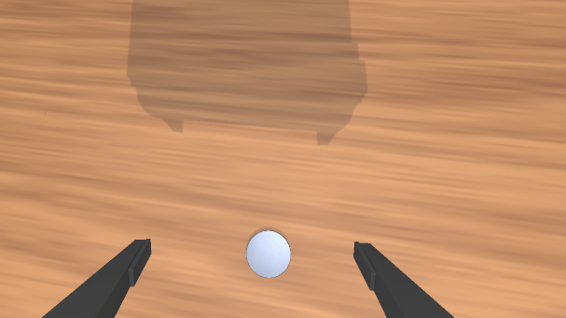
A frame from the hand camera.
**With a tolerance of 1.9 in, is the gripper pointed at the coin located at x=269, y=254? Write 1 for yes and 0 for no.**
1

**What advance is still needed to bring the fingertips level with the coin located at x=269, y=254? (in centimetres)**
4.4 cm forward.

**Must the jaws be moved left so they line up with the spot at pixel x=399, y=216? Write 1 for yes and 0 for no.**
0

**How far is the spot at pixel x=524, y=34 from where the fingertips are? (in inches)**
roughly 7.2 in

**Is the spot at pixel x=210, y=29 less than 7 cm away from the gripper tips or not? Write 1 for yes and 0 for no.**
0

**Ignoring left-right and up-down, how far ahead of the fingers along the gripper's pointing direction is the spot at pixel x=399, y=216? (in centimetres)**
4.8 cm from the fingertips.

